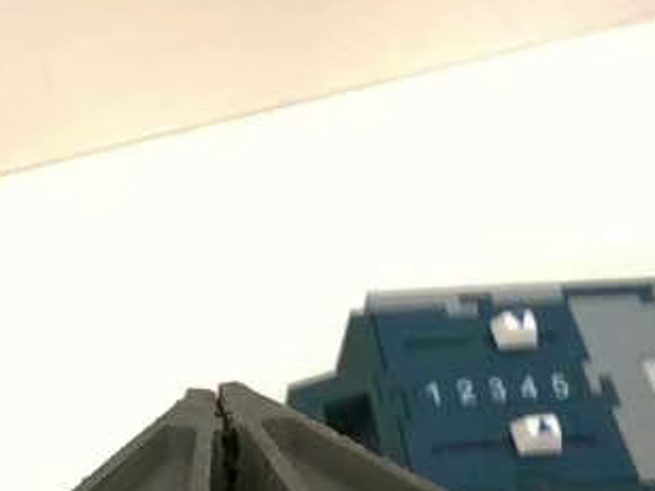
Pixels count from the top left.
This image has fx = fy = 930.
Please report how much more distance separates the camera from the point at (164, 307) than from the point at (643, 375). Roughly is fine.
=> 10 centimetres
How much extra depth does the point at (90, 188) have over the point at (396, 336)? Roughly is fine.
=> 16 centimetres
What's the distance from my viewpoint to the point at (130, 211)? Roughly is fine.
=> 62 centimetres
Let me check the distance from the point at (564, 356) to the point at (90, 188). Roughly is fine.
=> 33 centimetres
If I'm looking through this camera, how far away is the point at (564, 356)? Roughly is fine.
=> 48 centimetres
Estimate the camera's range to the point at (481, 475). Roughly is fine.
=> 43 centimetres
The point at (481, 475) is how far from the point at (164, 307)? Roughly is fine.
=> 23 centimetres
